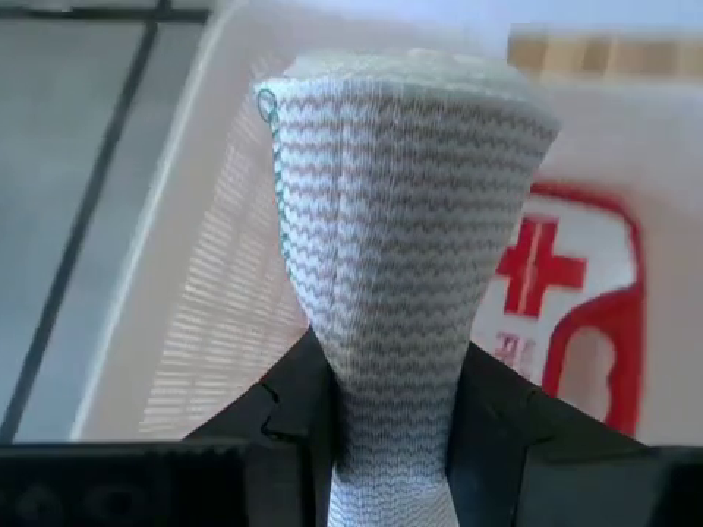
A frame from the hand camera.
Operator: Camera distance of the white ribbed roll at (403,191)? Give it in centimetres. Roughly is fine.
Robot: ~7 cm
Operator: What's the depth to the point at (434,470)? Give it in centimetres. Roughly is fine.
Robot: ~9 cm
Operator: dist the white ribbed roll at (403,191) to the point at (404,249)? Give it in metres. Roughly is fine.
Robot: ~0.01 m
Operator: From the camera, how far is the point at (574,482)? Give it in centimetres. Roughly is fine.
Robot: ~5 cm
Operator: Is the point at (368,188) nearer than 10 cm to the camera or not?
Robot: yes
